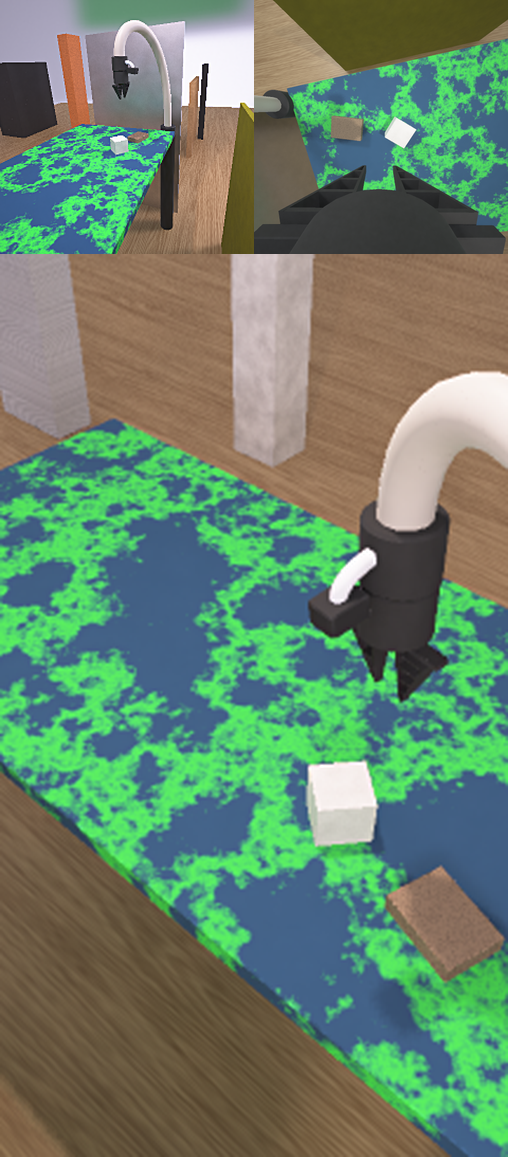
How far away from the viewer does the box near (347, 128) sit (millimetres)? A rough figure will do. Don't use digits.
three hundred twenty-eight millimetres

Please determine whether the spot at pixel (487, 153) is closer to the camera than the cube near (399, 132).
nope

Where along the depth axis is the spot at pixel (354, 108), counting from the camera (millimetres)? A rough figure will do. Don't use digits.
three hundred forty-one millimetres

Is the spot at pixel (366, 153) more remote from the camera than the spot at pixel (387, 54)?
nope

Could you estimate how far the spot at pixel (454, 104) is from the camera (millimetres)? A rough figure will do. Don't use digits.
three hundred twenty-six millimetres

what depth is the spot at pixel (291, 95) at
(Unit: millimetres) A rough figure will do. Don't use digits.
three hundred forty-two millimetres

Could you tell me how far apart the cube near (399, 132) and the box near (347, 128) really are (millimetres)? A rough figure will do. Don't use digits.
one hundred sixty-three millimetres

From where this photo was taken, how far away is the spot at pixel (325, 158) (millimetres)? A rough figure will do. Don't use digits.
three hundred seventy-three millimetres

